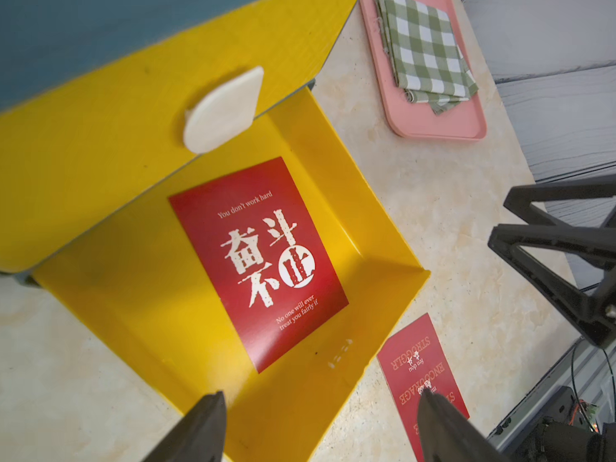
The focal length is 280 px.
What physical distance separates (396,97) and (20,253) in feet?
1.50

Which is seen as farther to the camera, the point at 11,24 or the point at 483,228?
the point at 483,228

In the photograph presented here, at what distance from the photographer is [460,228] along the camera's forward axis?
43.5 cm

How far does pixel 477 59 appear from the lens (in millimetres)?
554

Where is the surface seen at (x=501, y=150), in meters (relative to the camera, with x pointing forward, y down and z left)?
(0.523, -0.140, -0.364)

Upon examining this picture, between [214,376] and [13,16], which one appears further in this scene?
[214,376]

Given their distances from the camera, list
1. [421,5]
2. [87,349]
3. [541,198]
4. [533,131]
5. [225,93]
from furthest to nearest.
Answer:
[533,131] > [421,5] > [87,349] > [541,198] > [225,93]

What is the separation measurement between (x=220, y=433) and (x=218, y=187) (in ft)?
0.56

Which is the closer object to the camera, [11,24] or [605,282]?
[11,24]

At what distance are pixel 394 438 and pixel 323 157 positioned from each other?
0.988ft

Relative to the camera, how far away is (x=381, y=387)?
31.9cm

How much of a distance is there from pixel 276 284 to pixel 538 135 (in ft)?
2.10

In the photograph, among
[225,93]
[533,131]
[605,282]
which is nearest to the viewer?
[225,93]

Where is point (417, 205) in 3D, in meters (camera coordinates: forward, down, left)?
(0.410, -0.033, -0.161)

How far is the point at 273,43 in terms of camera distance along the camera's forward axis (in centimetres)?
11.3

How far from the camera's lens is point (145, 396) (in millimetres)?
236

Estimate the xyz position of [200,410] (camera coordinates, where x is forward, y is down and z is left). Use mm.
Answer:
(80, 49, 31)

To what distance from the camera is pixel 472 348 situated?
15.20 inches

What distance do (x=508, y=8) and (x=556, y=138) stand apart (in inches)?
10.03

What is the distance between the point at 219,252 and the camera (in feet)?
0.71

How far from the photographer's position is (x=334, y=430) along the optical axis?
0.938ft

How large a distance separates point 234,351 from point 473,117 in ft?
1.75

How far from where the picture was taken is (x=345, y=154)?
21.3 centimetres
